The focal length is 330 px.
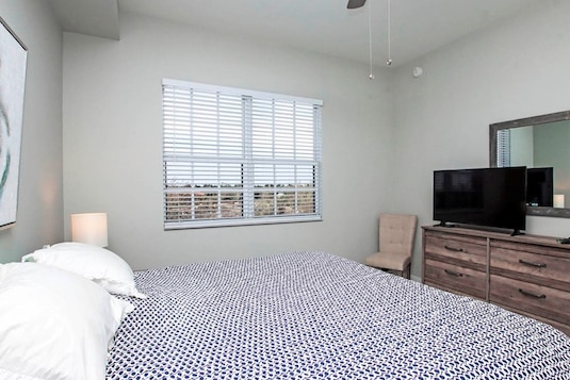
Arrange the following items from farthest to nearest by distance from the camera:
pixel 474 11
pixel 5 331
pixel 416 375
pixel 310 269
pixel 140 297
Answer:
pixel 474 11 → pixel 310 269 → pixel 140 297 → pixel 416 375 → pixel 5 331

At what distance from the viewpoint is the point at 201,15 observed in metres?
3.21

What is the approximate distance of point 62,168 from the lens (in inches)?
116

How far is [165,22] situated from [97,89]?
93 centimetres

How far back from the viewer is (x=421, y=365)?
108 centimetres

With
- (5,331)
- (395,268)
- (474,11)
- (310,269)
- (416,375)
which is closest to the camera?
(5,331)

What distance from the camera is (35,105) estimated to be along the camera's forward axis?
7.31 feet

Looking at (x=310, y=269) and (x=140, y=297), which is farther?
(x=310, y=269)

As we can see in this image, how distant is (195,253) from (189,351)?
227 centimetres

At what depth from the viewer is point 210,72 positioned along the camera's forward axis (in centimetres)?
349

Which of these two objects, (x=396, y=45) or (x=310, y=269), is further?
(x=396, y=45)

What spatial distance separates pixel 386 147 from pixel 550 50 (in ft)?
6.70

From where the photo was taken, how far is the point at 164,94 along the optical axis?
3311 mm

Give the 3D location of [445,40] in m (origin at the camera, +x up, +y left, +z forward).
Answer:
(1.69, -1.83, 3.61)

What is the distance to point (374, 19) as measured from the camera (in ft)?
10.6

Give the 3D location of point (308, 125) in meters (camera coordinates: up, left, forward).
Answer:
(0.79, -0.29, 3.98)

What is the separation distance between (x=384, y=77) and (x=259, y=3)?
84.9 inches

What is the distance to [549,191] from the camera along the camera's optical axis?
2739 millimetres

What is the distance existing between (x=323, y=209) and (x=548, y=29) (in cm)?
278

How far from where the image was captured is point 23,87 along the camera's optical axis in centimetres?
186

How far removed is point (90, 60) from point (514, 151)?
13.2ft

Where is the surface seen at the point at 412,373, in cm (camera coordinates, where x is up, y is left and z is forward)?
(-60, -42, 104)
